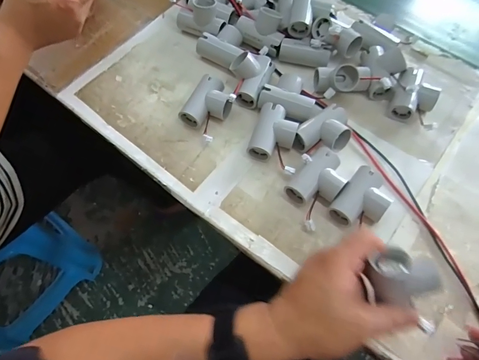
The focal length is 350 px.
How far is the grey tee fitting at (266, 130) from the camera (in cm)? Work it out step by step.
Opposite edges: (282, 106), (262, 160)
Physical size ≈ 7.6 cm
Size in pixels = √((282 - 262)² + (160 - 106)²) = 58 px
Distance from the camera = focal length · physical size / size in pixels = 350 · 7.6 / 58 = 45.9 cm
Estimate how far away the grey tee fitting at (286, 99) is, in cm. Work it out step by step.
Opposite edges: (262, 90), (321, 110)
Physical size ≈ 8.6 cm
Size in pixels = √((321 - 262)² + (110 - 90)²) = 62 px
Distance from the camera = focal length · physical size / size in pixels = 350 · 8.6 / 62 = 48.5 cm
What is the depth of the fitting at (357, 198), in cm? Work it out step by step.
Opposite edges: (380, 174), (345, 220)
Physical size ≈ 6.9 cm
Size in pixels = √((380 - 345)² + (220 - 174)²) = 58 px
Distance from the camera = focal length · physical size / size in pixels = 350 · 6.9 / 58 = 41.6 cm
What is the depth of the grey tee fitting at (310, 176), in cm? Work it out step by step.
Opposite edges: (331, 150), (291, 195)
Physical size ≈ 7.4 cm
Size in pixels = √((331 - 291)² + (195 - 150)²) = 60 px
Distance from the camera = focal length · physical size / size in pixels = 350 · 7.4 / 60 = 43.2 cm
